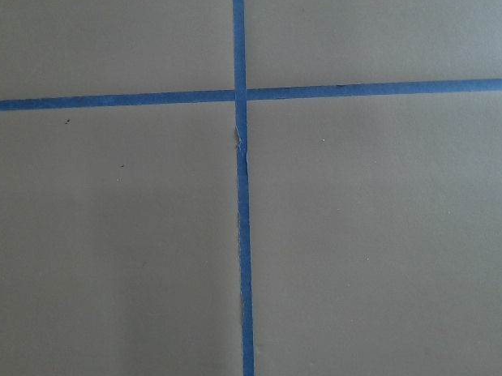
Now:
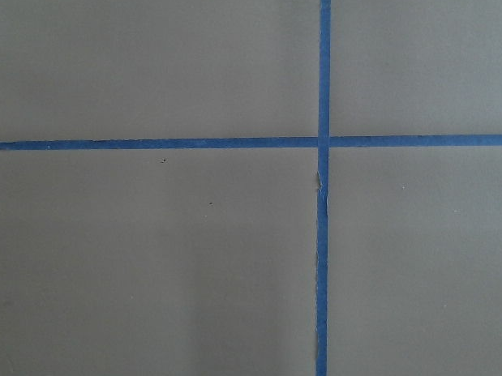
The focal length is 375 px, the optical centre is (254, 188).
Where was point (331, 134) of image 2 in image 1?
[248, 87]
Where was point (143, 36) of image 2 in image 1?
out of view
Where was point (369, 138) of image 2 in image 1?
[287, 90]
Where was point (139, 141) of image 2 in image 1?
[39, 100]
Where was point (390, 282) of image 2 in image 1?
[314, 238]
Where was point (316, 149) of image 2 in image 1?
[233, 103]
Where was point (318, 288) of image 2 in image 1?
[241, 249]
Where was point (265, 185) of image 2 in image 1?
[181, 144]
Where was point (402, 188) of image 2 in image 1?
[323, 141]
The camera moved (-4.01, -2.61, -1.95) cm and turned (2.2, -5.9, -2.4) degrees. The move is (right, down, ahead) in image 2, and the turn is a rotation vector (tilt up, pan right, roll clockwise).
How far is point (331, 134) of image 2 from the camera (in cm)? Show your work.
In image 1: (248, 87)
Lens distortion: small
With the camera's turn undone = (248, 87) rotated by (-2.2, 5.9, 2.4) degrees = (290, 103)
Shift in x = 290 - 331 = -41 px
Pixels from centre = 290 - 254 = 36 px
Depth = (focal length · move right - pixels from centre · move ahead) / shift = (375 · (-4.01) - 36 · (-1.95)) / (-41) = (-1503.75 - (-70.2)) / (-41) = -1433.55 / (-41) = 35.0 cm
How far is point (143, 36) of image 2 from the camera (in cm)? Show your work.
In image 1: out of view, so can't triangulate
Estimated depth ≈ 38.4 cm
